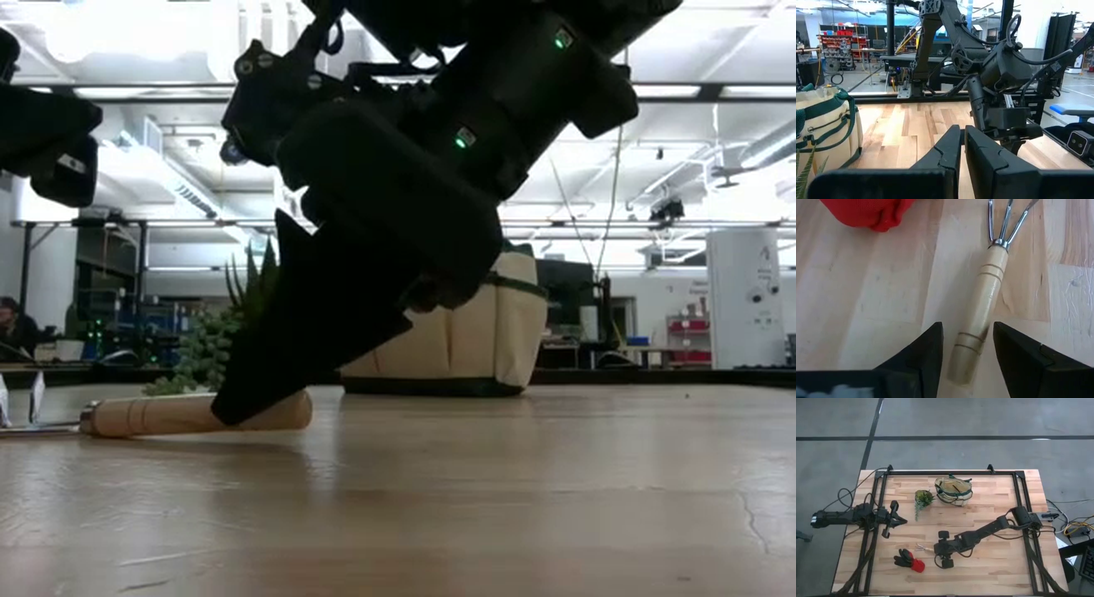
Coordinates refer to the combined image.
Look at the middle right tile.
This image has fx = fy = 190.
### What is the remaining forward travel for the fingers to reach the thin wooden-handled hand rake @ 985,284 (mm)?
19 millimeters

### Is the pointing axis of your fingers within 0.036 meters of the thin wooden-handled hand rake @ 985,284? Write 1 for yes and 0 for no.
1

